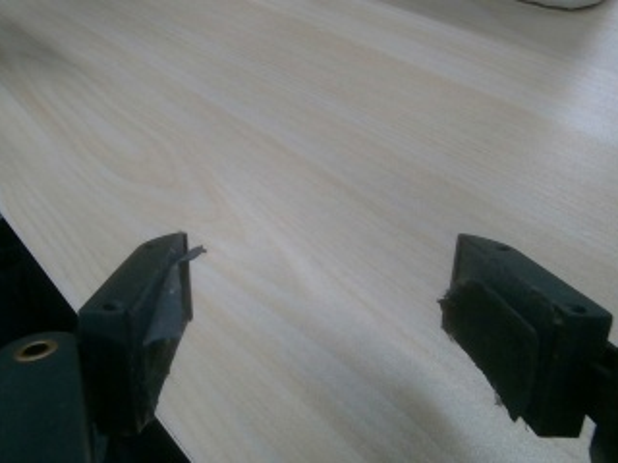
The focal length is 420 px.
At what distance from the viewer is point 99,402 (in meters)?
0.067

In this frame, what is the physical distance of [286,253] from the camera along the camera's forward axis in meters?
0.158

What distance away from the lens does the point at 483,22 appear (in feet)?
0.749

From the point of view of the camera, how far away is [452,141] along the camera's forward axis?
0.182 metres

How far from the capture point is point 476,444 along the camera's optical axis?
11.9 cm

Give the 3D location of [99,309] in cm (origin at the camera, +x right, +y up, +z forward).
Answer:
(-3.4, -1.3, 6.5)

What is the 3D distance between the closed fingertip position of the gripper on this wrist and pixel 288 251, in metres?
0.047

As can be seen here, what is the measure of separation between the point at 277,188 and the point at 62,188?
102 millimetres

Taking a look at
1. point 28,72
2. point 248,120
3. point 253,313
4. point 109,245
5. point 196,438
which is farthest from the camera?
point 28,72

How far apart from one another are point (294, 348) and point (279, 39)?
0.584ft

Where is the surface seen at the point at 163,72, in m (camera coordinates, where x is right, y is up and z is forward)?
(-0.082, 0.090, 0.231)

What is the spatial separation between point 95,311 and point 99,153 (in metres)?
0.159

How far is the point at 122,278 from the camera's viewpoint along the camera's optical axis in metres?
0.076

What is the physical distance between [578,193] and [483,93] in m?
0.064

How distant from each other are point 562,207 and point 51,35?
1.018ft

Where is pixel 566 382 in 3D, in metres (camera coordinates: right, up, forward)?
(0.038, -0.023, 0.065)

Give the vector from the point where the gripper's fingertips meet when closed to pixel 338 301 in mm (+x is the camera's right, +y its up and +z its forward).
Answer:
(9, -18, 33)

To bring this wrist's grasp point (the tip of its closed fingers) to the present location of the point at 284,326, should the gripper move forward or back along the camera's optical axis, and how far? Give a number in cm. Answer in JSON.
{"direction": "forward", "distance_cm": 3.0}

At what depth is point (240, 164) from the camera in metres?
0.186

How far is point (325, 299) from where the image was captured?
0.147 metres

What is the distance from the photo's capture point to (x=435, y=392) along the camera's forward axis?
12.7 centimetres

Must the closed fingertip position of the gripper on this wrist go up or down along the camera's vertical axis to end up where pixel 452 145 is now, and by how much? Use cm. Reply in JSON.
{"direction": "up", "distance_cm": 4.3}

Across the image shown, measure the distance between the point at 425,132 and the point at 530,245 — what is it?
0.065 meters

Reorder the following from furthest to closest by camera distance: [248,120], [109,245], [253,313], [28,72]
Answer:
[28,72] > [248,120] > [109,245] > [253,313]

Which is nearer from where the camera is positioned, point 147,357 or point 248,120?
point 147,357

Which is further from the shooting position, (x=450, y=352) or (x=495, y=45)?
(x=495, y=45)

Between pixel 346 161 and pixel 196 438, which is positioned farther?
pixel 346 161
